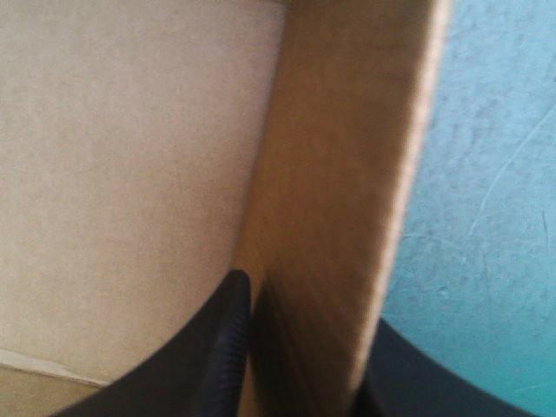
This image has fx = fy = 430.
So how far away from us is the surface at (234, 111) in this picture?
A. 11.7 centimetres
B. 16.7 centimetres
Answer: B
Tell me which of the surface at (197, 185) and the surface at (217, 306) is more distant from the lens.
A. the surface at (197, 185)
B. the surface at (217, 306)
Answer: A
The surface at (412, 324) is less than 8.8 centimetres from camera, true?
A. Yes
B. No
Answer: B
Report the depth value at the surface at (486, 210).
A. 24.1 centimetres
B. 17.2 centimetres
Answer: B
Checking: how far is the surface at (475, 215) from my camera right now?
A. 8.6 centimetres
B. 17.2 centimetres
Answer: B
How long would a straight line from the surface at (234, 111) to the surface at (217, 306) be?
A. 9.1 centimetres
B. 4.3 centimetres
Answer: A
